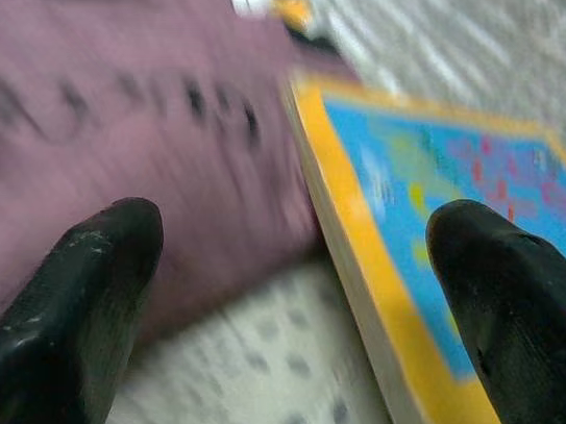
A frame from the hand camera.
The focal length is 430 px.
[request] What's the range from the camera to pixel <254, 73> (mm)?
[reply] 201
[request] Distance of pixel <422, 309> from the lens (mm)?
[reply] 133
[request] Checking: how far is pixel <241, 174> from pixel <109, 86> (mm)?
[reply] 54
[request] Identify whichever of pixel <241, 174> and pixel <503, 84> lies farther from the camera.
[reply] pixel <503, 84>
